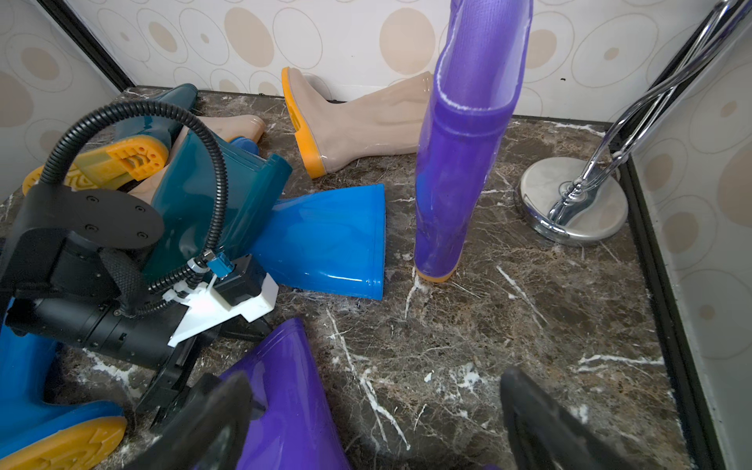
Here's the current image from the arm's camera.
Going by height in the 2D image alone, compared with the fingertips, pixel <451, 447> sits lower.
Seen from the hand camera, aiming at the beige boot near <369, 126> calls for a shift up.
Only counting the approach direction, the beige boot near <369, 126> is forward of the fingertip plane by 42.2 cm.
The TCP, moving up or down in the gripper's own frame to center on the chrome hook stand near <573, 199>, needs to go 4.1 cm down.
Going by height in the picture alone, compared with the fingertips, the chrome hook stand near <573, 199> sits higher.
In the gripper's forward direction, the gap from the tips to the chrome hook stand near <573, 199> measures 29.8 cm.
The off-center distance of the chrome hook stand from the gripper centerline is 28.2 cm right.
